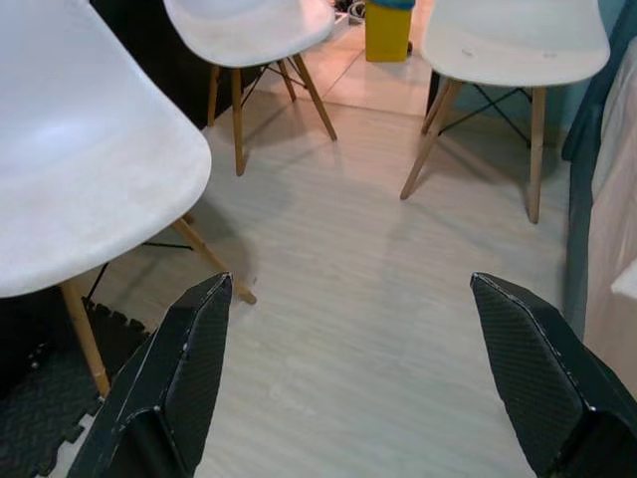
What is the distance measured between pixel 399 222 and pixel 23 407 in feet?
3.12

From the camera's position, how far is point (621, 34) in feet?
3.13

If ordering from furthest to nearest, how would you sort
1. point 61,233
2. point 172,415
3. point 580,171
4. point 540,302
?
point 580,171 > point 61,233 > point 540,302 > point 172,415

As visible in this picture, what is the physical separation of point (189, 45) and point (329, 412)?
0.92 meters

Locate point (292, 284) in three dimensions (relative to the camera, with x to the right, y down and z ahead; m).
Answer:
(-0.073, 0.121, 1.007)

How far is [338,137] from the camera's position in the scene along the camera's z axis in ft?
4.54

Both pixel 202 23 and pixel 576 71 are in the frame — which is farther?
pixel 202 23

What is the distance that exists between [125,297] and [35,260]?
0.43m

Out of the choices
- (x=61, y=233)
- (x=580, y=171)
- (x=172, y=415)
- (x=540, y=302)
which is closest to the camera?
(x=172, y=415)

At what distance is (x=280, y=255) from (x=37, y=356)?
0.58 meters

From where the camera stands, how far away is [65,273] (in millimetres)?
604

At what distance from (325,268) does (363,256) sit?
0.332ft

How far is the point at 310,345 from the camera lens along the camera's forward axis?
0.90 meters

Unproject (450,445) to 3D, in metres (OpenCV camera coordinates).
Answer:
(0.237, 0.388, 0.752)

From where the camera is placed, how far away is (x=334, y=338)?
0.91 metres

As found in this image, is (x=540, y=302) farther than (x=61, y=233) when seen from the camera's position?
No

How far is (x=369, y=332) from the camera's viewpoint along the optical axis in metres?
0.90

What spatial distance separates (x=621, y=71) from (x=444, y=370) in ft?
2.50

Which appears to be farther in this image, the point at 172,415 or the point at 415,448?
the point at 415,448

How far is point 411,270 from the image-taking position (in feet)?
3.26

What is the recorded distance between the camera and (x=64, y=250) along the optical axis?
2.026 feet

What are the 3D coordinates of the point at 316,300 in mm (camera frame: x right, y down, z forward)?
(-13, 154, 970)

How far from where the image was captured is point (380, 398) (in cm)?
81.6
